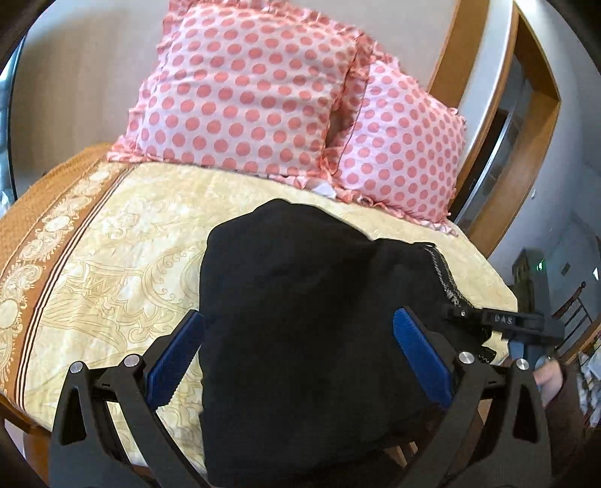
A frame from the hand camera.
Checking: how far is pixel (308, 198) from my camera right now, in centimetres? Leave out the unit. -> 46.5
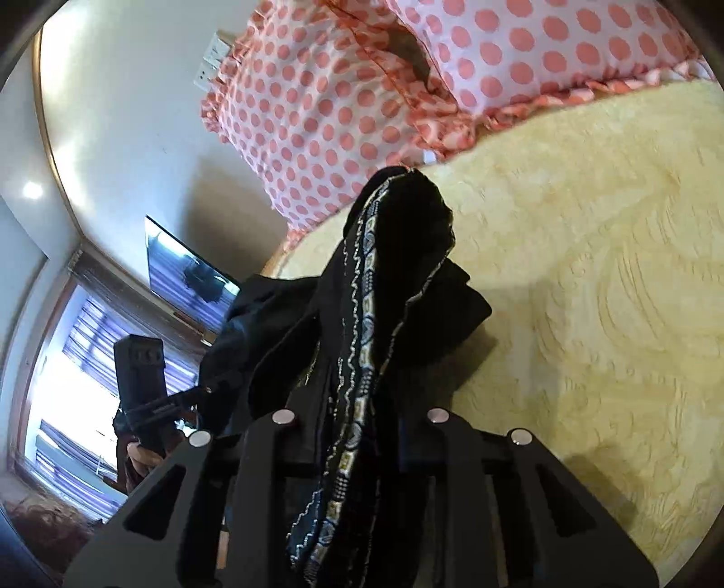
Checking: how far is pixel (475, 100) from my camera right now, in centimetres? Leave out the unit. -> 28.9
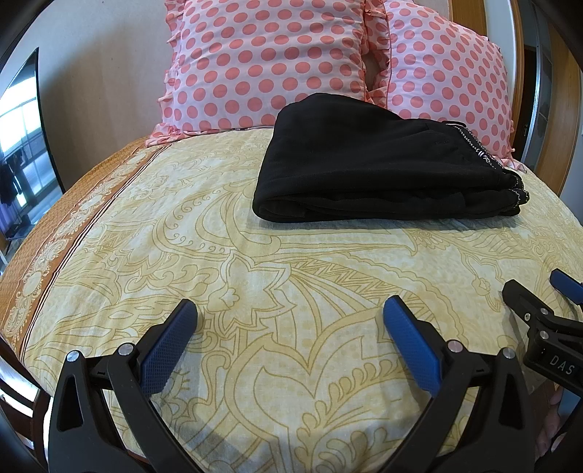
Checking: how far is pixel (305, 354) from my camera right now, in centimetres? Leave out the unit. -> 10.1
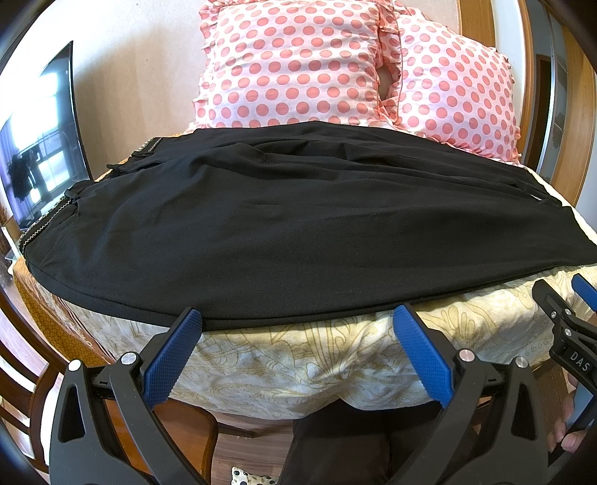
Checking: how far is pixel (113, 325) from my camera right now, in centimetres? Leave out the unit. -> 11.9
